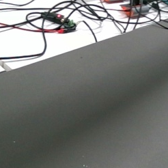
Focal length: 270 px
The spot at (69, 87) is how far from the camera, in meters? 0.542m
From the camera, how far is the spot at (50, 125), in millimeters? 458mm
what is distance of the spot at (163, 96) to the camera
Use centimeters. 57.5cm
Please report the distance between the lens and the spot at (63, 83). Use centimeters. 54.9cm
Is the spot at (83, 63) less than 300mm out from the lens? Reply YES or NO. NO
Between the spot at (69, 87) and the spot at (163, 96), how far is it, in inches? 8.2in
